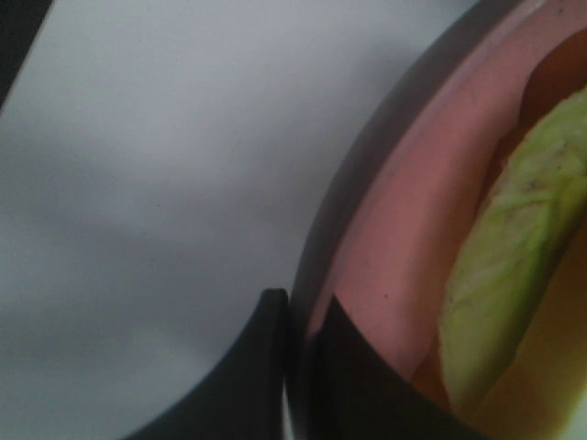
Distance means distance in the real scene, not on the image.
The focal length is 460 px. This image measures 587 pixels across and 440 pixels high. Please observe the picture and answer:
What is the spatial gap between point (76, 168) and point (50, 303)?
65 mm

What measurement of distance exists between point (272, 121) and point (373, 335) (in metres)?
0.123

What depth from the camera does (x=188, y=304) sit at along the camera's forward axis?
0.786 ft

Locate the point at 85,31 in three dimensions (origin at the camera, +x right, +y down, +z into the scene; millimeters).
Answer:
(-82, -67, 182)

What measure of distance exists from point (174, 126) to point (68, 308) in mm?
98

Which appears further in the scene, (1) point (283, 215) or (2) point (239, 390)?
(1) point (283, 215)

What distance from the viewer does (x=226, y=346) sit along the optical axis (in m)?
0.260

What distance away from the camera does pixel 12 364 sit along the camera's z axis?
21.1 centimetres

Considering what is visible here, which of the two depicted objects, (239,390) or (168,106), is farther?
(168,106)

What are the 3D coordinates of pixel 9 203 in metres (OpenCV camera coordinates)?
(-0.116, 0.001, 0.190)

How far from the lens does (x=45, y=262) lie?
0.666ft

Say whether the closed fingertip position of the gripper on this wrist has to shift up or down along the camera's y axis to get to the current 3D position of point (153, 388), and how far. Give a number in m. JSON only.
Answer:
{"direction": "down", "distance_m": 0.069}

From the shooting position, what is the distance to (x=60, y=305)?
21.2cm

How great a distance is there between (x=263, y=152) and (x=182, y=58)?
58mm

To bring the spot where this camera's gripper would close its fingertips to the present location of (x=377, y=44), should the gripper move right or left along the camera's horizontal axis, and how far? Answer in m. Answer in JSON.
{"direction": "right", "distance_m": 0.043}

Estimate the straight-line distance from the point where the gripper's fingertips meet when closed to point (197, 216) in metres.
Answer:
0.117

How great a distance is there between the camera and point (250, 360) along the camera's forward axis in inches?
3.22

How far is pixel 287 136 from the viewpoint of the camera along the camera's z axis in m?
0.232

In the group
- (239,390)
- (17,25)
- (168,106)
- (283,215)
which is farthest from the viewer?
(283,215)

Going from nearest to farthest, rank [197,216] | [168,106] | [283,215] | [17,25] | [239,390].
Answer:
[239,390] < [17,25] < [168,106] < [197,216] < [283,215]

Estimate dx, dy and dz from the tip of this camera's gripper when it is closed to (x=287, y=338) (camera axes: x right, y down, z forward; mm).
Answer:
(-2, -1, -18)

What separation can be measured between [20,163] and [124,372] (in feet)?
0.384

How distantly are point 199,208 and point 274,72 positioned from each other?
0.246 ft

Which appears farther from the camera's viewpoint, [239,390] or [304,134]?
[304,134]

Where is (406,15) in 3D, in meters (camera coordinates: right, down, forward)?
(0.059, -0.097, 0.240)

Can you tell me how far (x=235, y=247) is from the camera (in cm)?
24.0

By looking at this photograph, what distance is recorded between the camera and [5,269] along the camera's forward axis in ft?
0.647
